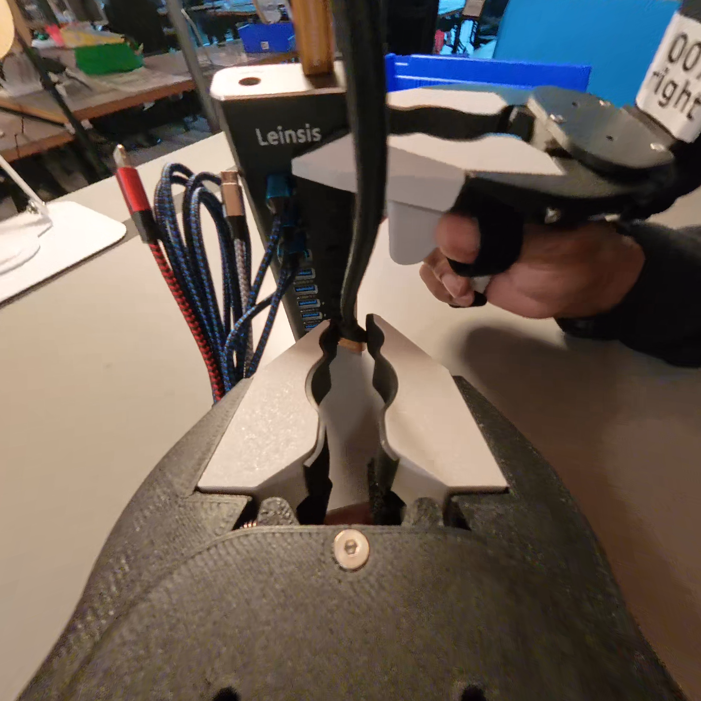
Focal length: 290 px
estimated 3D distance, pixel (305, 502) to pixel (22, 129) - 1869 millimeters
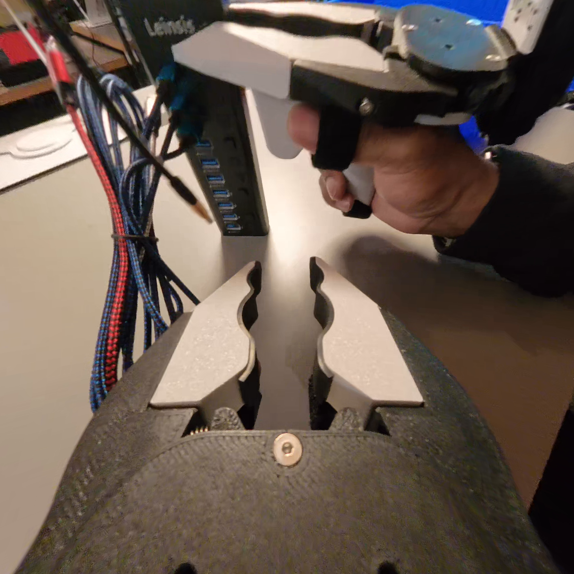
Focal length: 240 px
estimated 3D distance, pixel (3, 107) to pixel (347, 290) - 1807 millimeters
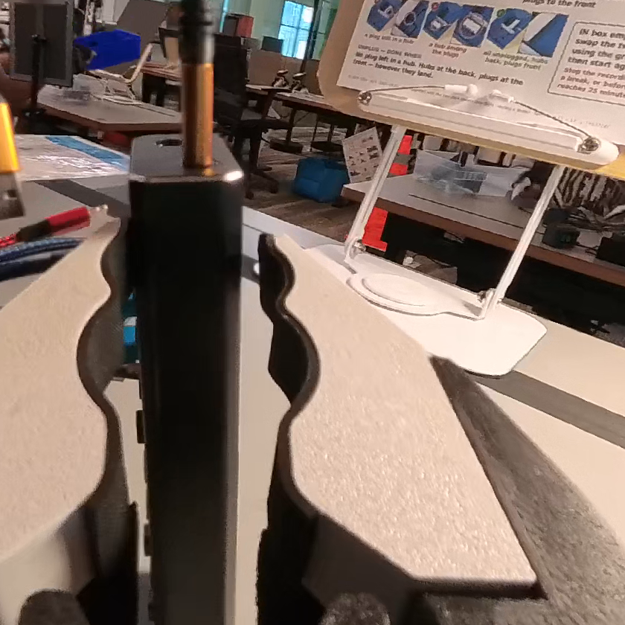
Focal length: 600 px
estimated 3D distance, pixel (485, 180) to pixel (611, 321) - 712 millimeters
